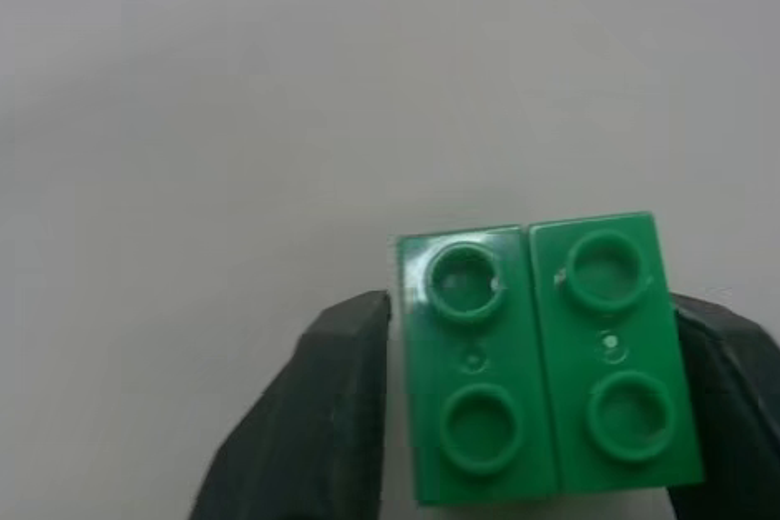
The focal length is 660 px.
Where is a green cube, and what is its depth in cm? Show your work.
Pixel: (475, 369)
Edge pixels: (461, 233), (488, 501)
Size in the image = √((488 − 461)² + (501 − 233)²) = 269 px
True size ≈ 3.3 cm
Distance from the camera = focal length × true size ÷ size in the image = 660 × 3.3 ÷ 269 = 8.1 cm
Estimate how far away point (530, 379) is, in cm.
7.9
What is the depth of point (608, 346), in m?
0.079
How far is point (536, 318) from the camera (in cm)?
8.1
